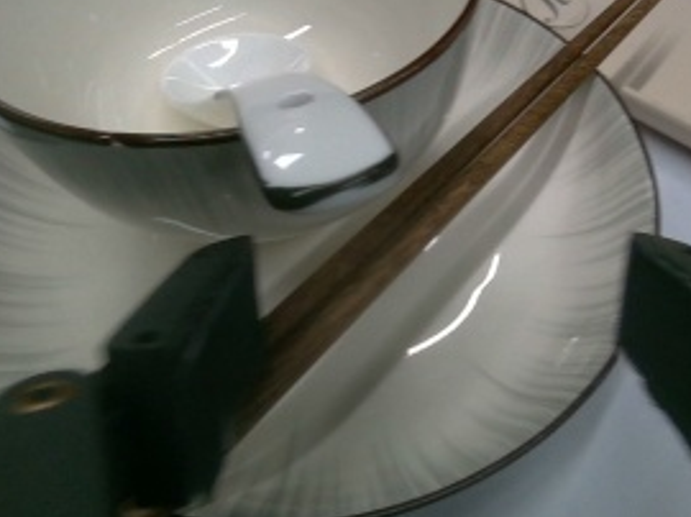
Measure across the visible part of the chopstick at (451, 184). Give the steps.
Physical size ≈ 1.3 cm
Opposite edges: (432, 166), (469, 201)
Apparent size = √((469 - 432)² + (201 - 166)²) = 51 px
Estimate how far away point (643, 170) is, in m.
0.147
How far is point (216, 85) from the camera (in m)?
0.159
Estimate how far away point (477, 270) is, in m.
0.159
